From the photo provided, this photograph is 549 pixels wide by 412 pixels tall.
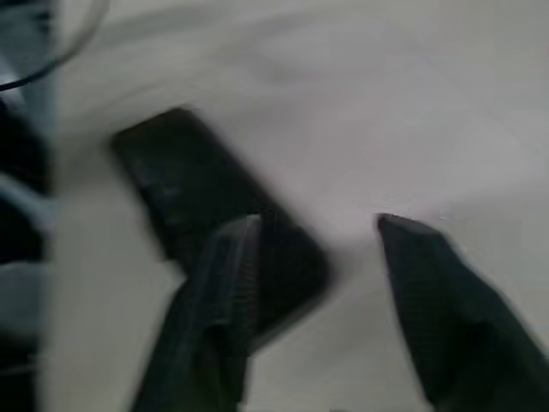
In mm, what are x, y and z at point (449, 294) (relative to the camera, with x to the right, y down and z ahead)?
(34, 17, 64)

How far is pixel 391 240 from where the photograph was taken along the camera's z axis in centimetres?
8.9

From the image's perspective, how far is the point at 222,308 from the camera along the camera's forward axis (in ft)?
0.20

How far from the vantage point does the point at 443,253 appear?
71 mm

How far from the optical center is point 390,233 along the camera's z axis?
0.294 ft

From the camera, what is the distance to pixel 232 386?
0.224ft

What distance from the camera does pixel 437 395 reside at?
69 millimetres

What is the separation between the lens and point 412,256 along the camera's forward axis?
0.08 meters

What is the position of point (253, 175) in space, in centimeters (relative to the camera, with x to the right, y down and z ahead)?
(-1.3, -2.4, 26.7)

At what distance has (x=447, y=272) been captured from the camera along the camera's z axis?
6.7 cm

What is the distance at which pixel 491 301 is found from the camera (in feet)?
0.21

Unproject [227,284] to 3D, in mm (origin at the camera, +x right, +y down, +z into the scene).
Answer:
(-8, 15, 65)
